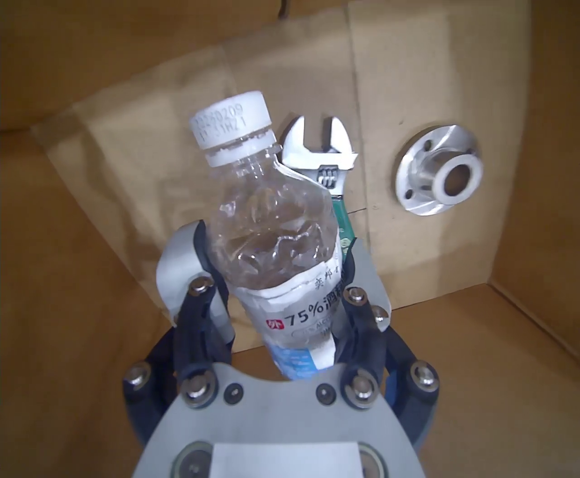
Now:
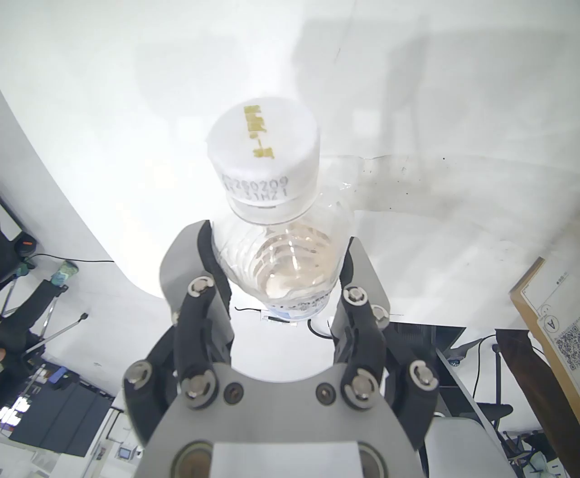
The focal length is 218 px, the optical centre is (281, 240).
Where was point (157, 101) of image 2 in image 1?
out of view
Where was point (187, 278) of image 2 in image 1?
moved
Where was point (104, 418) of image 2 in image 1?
out of view
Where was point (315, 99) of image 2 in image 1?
out of view
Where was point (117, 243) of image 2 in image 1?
out of view
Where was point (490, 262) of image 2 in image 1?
hidden
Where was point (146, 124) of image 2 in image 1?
out of view
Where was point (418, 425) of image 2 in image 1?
on the gripper
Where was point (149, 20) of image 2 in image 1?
out of view
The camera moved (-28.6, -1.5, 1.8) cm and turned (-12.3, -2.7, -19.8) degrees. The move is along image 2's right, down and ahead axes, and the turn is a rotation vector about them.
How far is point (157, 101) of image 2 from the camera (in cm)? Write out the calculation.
Match in image 1: out of view, so can't triangulate
Estimated depth ≈ 14.4 cm
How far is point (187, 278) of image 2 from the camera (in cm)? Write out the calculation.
Match in image 1: it moved, so can't triangulate
Estimated depth ≈ 9.6 cm
